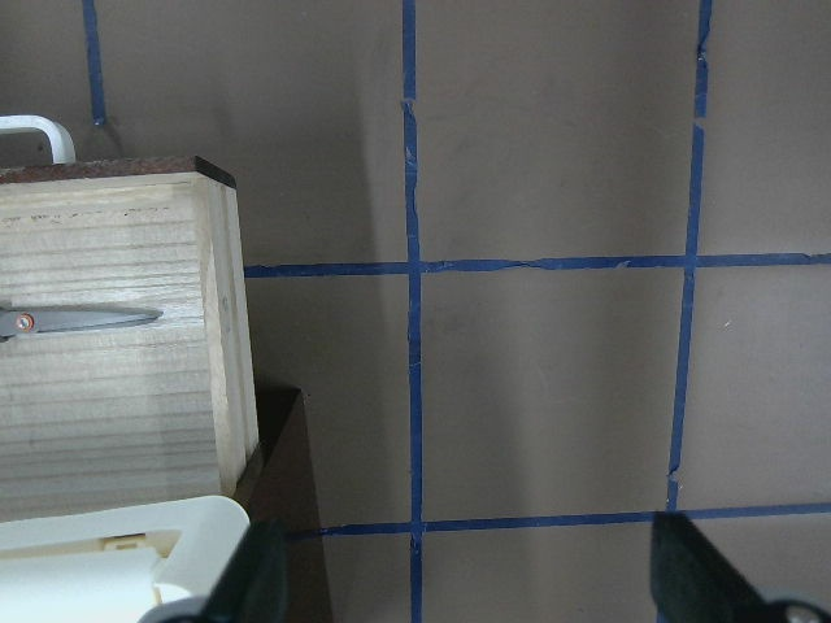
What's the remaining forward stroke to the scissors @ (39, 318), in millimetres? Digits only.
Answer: 225
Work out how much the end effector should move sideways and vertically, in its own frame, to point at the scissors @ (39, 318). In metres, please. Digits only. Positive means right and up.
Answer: (-0.253, 0.033)
